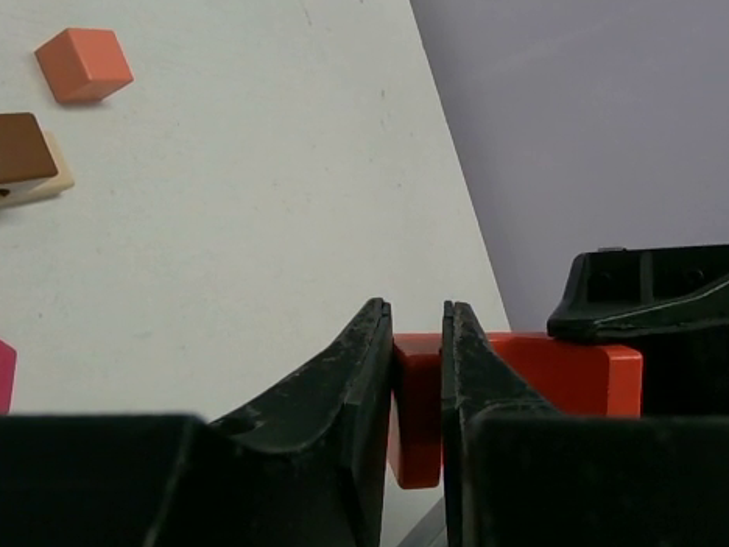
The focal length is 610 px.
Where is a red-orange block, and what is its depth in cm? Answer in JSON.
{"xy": [84, 67], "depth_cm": 31.5}
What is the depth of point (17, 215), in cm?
29.3
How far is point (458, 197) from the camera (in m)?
0.799
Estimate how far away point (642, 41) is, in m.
0.785
